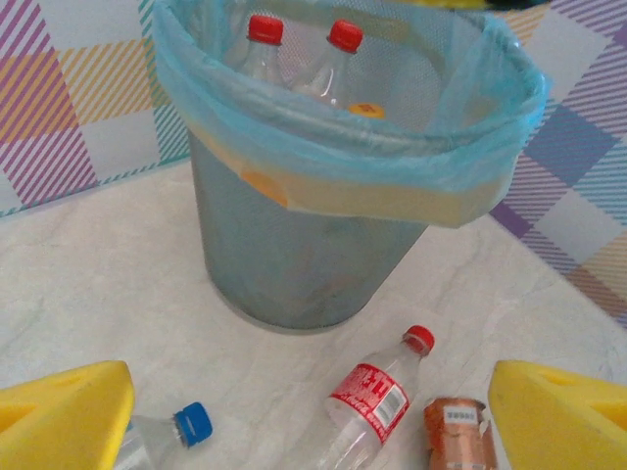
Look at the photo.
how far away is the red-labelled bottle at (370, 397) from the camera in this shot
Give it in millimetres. 328 mm
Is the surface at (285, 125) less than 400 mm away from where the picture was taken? yes
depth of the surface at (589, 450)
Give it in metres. 0.063 m
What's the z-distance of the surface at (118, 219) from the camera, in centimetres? 46.6 cm
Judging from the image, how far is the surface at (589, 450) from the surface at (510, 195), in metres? 0.653 m
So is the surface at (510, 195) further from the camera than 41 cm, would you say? yes
